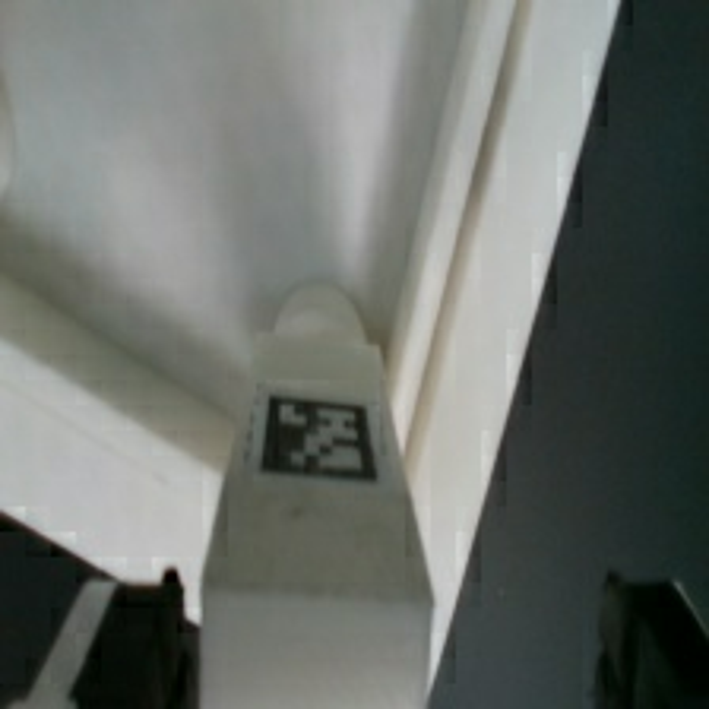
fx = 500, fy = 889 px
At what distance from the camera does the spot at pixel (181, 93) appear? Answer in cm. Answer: About 14.7 centimeters from the camera.
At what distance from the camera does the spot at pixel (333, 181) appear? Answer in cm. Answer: About 15.3 centimeters from the camera.
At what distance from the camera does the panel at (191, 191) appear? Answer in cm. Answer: About 15.1 centimeters from the camera.
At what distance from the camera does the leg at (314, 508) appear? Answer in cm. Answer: About 7.5 centimeters from the camera.
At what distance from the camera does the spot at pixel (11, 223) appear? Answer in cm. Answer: About 14.9 centimeters from the camera.
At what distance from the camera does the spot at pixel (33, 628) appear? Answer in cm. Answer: About 16.8 centimeters from the camera.
